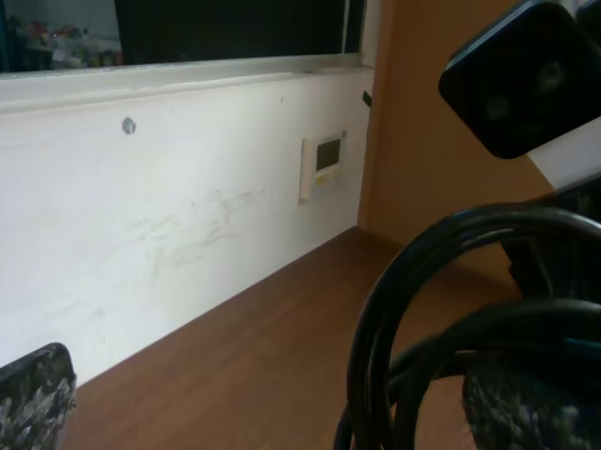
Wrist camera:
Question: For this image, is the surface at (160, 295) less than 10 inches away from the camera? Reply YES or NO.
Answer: NO.

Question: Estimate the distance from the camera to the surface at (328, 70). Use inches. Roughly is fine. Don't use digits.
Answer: Thirty inches.

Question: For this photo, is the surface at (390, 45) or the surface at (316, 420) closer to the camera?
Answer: The surface at (316, 420).

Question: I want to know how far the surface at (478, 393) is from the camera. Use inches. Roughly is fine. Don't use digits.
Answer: Four inches.

